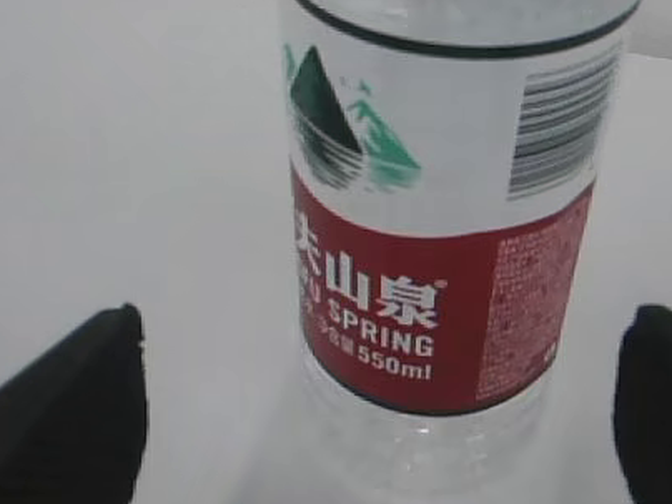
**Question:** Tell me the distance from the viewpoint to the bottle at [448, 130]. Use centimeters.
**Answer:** 12.7 centimeters

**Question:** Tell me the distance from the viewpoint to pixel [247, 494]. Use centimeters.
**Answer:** 20.5 centimeters

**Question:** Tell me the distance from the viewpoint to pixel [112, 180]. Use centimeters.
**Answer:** 29.0 centimeters

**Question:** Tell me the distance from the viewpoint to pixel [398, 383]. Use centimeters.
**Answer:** 17.3 centimeters

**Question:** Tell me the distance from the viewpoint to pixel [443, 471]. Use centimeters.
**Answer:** 19.6 centimeters

